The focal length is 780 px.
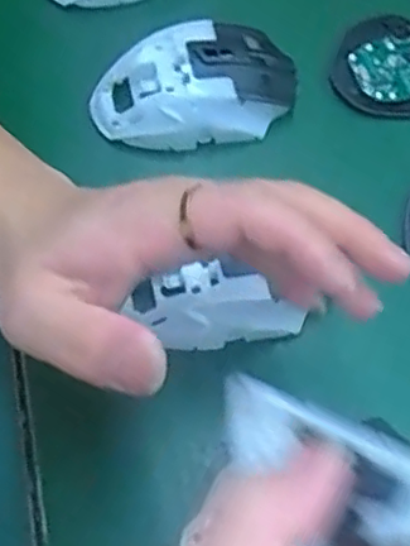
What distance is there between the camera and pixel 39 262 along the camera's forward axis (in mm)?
290

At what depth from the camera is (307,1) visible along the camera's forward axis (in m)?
0.496

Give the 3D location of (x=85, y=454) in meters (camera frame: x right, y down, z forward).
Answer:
(-0.057, 0.087, 0.389)

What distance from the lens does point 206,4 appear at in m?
0.497

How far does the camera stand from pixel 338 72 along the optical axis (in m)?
0.475

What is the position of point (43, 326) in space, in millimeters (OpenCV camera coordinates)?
(-53, 18, 270)

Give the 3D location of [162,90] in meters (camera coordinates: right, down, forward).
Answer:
(-0.023, -0.102, 0.439)

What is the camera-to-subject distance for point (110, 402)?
15.45 inches

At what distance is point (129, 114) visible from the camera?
0.446m

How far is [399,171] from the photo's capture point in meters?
0.452

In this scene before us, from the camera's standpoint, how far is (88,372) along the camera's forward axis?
0.259 metres

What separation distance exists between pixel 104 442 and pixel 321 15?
0.293 metres

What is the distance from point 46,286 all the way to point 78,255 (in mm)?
15

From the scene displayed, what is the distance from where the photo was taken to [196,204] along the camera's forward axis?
27.0 centimetres

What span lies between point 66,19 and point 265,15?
12.5 centimetres
